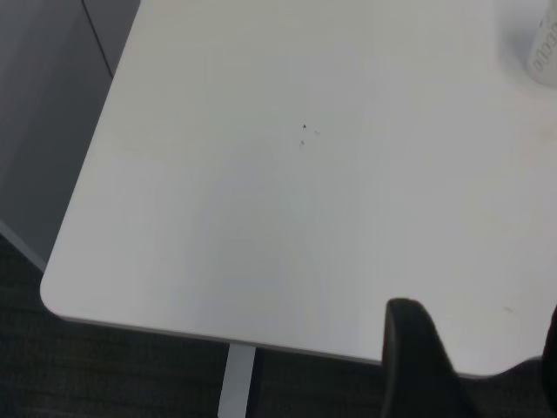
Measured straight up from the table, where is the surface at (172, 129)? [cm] 0.0 cm.
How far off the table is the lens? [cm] 46.8 cm.
